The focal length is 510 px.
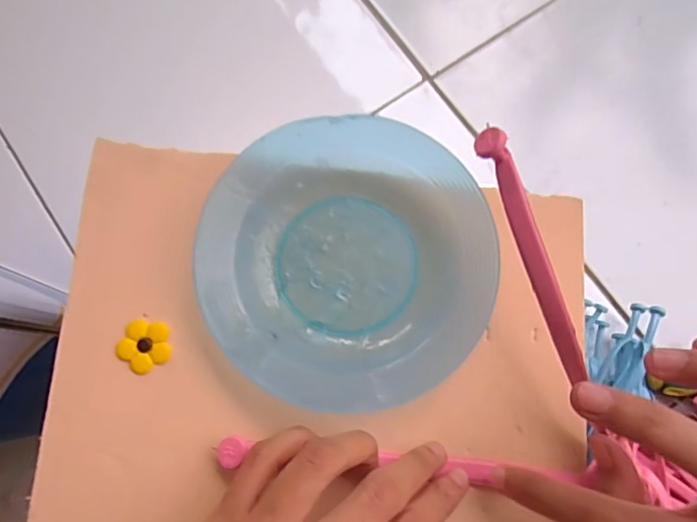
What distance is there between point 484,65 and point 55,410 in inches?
19.68

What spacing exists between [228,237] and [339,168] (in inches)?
2.43

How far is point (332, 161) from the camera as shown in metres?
0.243

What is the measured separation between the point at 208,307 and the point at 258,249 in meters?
0.037

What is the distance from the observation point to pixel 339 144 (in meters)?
0.240

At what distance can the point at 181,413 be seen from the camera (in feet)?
0.753

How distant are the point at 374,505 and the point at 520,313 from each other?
0.359ft

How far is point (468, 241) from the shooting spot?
0.758 feet

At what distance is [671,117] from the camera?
530 millimetres

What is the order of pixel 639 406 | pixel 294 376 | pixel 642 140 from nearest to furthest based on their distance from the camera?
1. pixel 639 406
2. pixel 294 376
3. pixel 642 140

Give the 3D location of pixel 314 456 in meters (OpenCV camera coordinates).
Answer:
(-0.012, 0.071, 0.184)

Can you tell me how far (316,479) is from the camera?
0.181 meters

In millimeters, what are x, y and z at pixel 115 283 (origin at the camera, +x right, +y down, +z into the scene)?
(-109, 10, 238)

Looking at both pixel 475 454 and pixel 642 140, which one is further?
pixel 642 140

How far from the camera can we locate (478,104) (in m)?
0.526

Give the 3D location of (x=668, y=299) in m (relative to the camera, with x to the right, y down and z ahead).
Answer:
(0.313, 0.038, 0.499)

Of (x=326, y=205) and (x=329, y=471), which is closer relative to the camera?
(x=329, y=471)

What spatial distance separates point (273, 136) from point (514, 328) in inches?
5.62

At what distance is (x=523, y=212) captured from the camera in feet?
0.678

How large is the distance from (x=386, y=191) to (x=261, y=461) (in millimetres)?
132

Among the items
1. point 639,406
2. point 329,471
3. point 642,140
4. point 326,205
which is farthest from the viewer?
point 642,140

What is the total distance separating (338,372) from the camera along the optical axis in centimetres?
22.1

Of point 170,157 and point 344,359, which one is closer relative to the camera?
point 344,359
